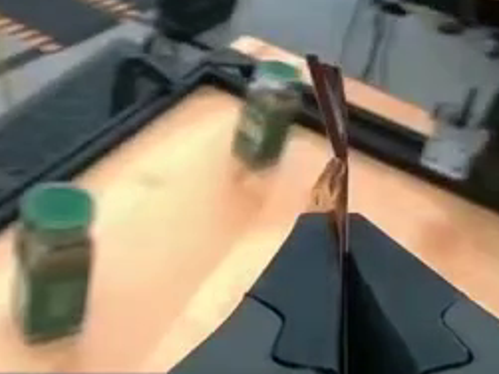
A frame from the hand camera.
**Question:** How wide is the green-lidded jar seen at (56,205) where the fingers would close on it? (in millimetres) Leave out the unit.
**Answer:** 47

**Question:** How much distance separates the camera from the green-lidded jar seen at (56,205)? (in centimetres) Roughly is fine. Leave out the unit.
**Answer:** 40

